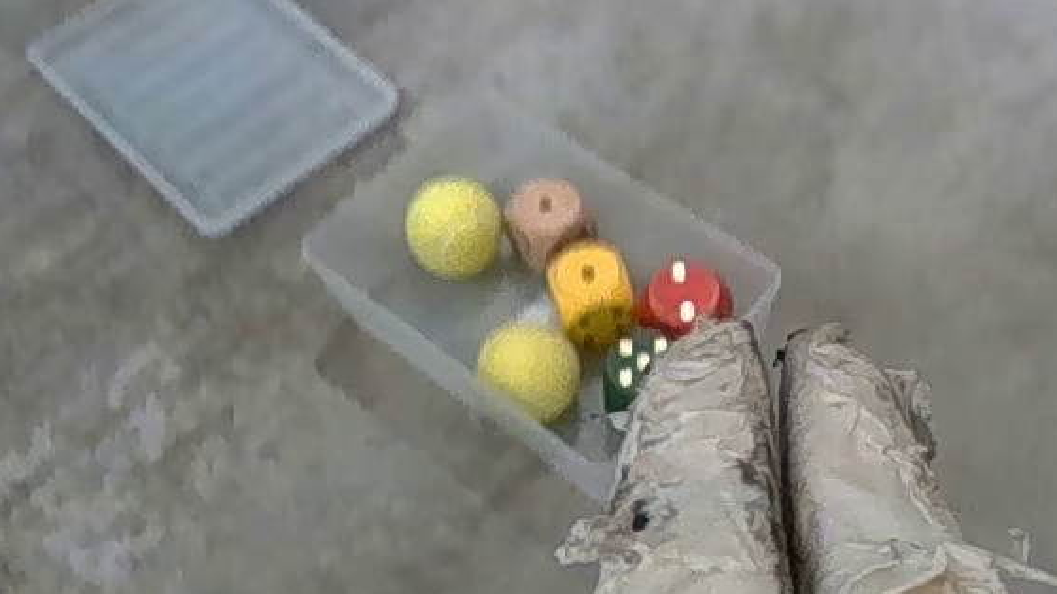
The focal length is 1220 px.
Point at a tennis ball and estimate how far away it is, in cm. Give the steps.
Location: (454, 210)
Endpoints: (453, 178), (453, 279)
Size in the image = 279 − 178 = 101 px
Actual size ≈ 6.7 cm
Depth = focal length × actual size ÷ size in the image = 1220 × 6.7 ÷ 101 = 80.9 cm
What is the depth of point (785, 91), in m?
0.912
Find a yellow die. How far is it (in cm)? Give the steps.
Location: (589, 267)
Endpoints: (575, 242), (610, 342)
Size in the image = √((610 − 575)² + (342 − 242)²) = 106 px
Actual size ≈ 6.8 cm
Depth = focal length × actual size ÷ size in the image = 1220 × 6.8 ÷ 106 = 78.3 cm
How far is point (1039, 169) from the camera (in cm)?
86.7
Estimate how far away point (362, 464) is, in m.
0.780
